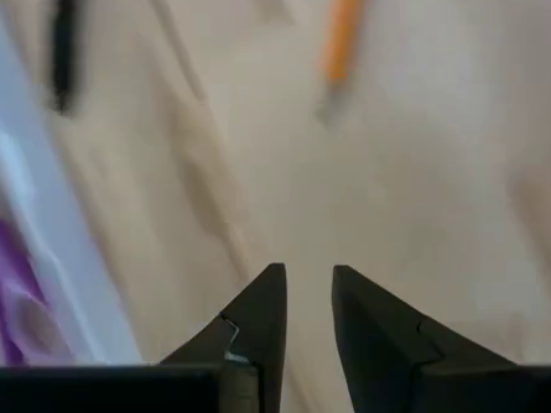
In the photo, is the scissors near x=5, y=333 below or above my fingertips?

below

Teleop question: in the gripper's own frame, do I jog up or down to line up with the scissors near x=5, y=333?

down

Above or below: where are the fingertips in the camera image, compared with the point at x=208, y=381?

above

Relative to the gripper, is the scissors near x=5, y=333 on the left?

yep

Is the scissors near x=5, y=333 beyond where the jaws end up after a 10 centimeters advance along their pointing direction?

nope

